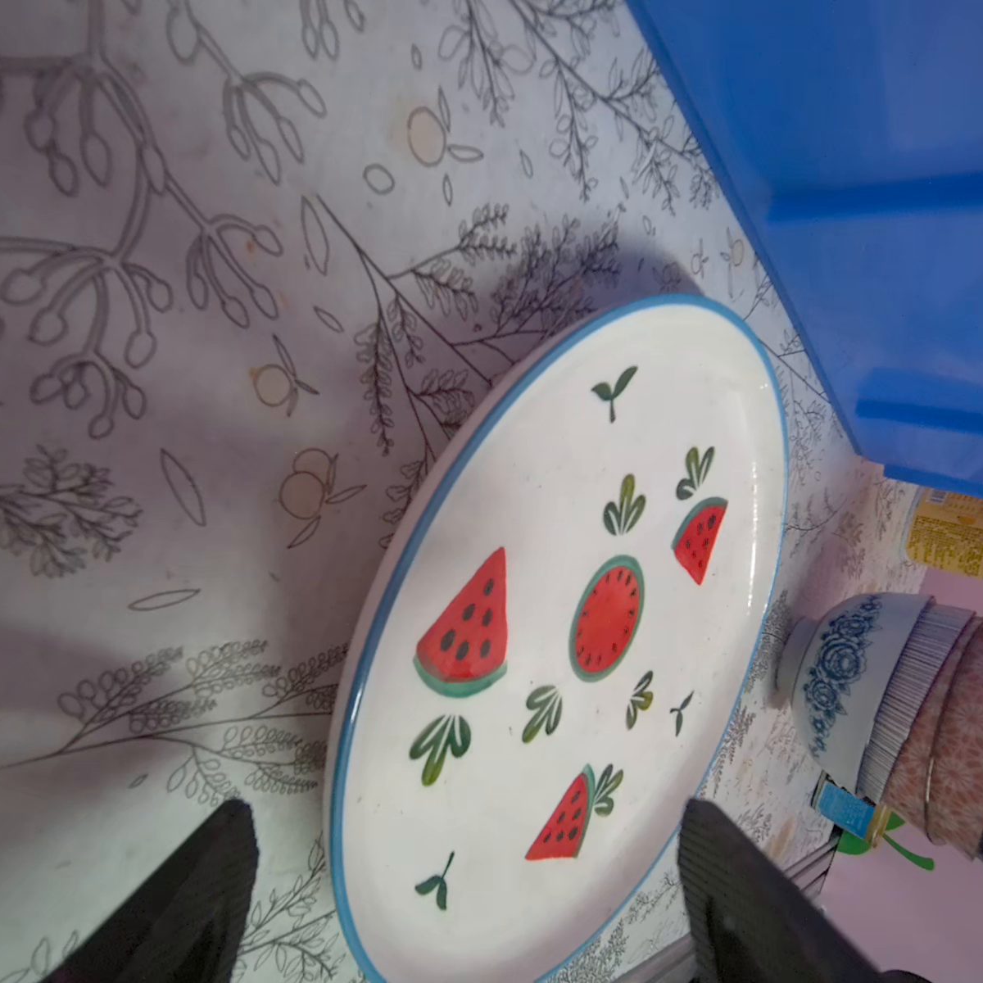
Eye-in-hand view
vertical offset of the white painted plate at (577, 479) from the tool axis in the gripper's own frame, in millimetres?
up by 28 mm
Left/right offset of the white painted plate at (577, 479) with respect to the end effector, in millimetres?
right by 31 mm
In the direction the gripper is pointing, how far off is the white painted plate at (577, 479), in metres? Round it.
0.08 m
